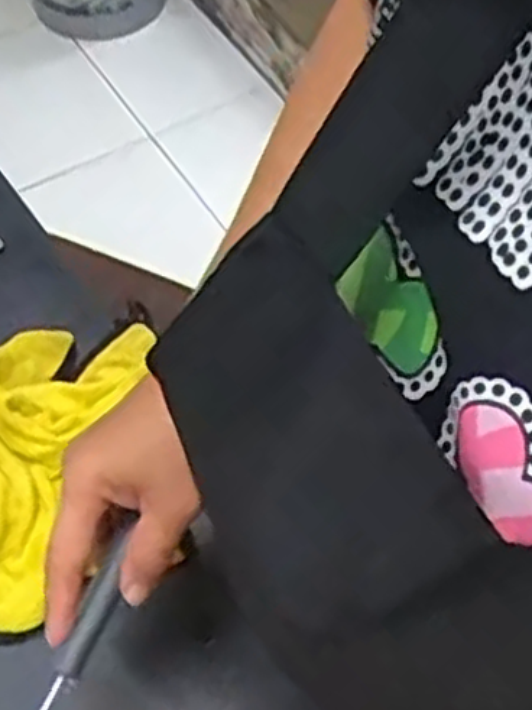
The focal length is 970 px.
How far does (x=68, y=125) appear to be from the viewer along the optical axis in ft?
5.55

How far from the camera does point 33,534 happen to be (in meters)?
0.56

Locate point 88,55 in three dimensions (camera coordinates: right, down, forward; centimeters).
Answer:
(-31.3, -52.3, 175.5)

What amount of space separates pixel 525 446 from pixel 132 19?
5.668 ft

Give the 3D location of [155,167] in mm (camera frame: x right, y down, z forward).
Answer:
(-186, -312, 1655)

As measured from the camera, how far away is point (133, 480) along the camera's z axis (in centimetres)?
42.7

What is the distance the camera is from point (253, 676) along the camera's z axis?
0.52 m

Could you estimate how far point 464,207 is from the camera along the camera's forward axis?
247 millimetres

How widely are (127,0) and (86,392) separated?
1373 millimetres

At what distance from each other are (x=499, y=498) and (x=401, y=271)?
0.07 meters

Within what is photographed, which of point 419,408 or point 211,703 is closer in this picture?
point 419,408

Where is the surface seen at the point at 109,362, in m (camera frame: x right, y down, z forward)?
(-0.102, 0.005, 0.629)

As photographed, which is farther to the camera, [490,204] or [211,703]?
[211,703]

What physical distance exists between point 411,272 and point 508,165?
3.9 cm

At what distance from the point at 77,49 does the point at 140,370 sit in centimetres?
127.5

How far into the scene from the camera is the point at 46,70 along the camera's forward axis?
68.80 inches

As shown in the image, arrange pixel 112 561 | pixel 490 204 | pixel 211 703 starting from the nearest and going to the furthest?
pixel 490 204
pixel 112 561
pixel 211 703

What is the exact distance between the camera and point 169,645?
52.9cm

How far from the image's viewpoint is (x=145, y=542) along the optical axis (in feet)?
1.41

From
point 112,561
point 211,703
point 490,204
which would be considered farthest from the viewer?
point 211,703

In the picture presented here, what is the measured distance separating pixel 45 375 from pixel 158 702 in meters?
0.22

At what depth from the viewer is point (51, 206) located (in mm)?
1599

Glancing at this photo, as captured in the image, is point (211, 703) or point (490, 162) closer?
point (490, 162)
